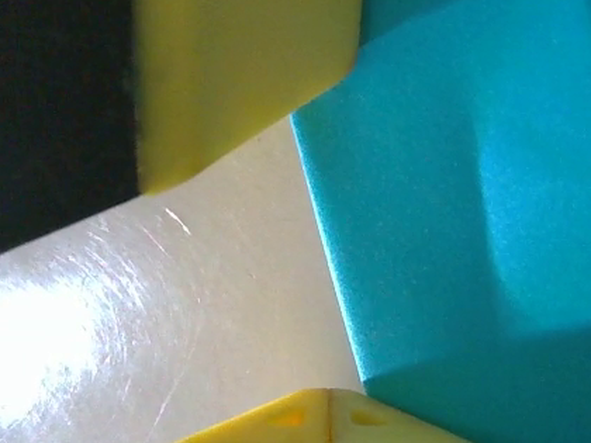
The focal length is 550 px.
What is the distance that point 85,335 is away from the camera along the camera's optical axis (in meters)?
0.154

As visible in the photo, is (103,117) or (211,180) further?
(211,180)

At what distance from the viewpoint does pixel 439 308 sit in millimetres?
81

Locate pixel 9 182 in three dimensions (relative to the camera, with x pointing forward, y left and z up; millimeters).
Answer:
(44, 22, 3)

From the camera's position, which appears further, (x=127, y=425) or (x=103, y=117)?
(x=127, y=425)

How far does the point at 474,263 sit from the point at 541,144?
0.062ft

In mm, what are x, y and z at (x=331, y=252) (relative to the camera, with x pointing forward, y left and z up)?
(90, -6, -5)

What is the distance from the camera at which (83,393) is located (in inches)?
6.51

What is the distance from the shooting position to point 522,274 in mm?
72

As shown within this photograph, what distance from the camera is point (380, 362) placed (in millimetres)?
91

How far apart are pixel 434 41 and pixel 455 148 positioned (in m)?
0.014

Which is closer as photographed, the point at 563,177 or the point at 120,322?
the point at 563,177

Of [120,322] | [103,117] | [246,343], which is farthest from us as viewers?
[120,322]

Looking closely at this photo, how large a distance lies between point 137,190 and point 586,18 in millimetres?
51

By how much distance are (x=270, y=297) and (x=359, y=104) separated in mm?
41

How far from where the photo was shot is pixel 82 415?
0.171 meters

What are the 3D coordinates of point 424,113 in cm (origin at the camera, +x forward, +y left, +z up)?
(7.4, -1.7, 1.5)

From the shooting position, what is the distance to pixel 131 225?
12.5 centimetres

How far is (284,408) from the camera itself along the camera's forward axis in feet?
0.273

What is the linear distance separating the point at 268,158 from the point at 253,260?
0.067 ft

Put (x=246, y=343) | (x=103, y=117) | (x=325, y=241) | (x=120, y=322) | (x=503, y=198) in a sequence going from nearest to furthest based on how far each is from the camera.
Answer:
(x=103, y=117)
(x=503, y=198)
(x=325, y=241)
(x=246, y=343)
(x=120, y=322)

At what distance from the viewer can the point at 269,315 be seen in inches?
4.13
